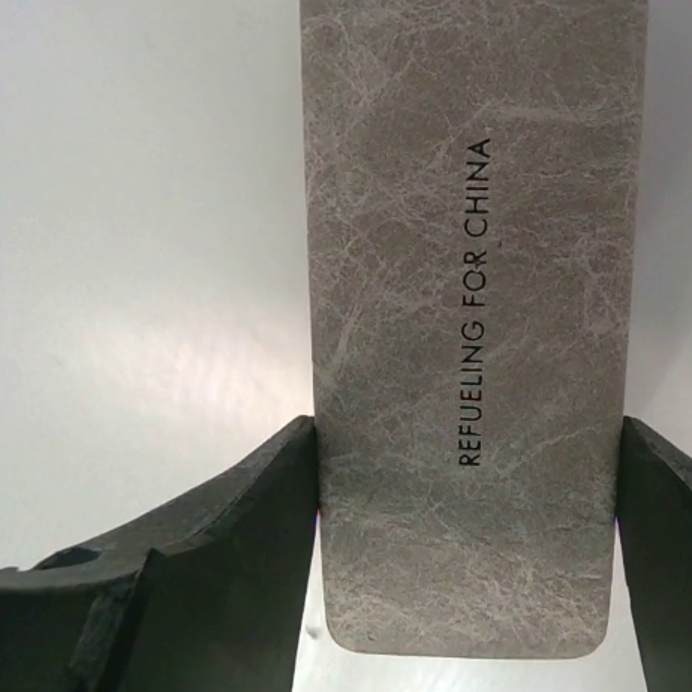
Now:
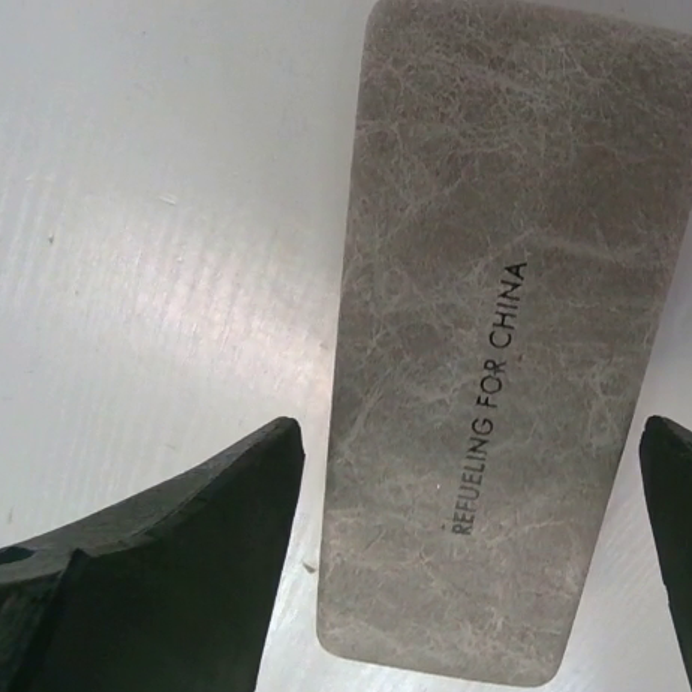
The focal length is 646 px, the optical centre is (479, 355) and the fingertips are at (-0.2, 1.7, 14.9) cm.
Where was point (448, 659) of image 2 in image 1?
[479, 633]
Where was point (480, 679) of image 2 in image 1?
[518, 654]
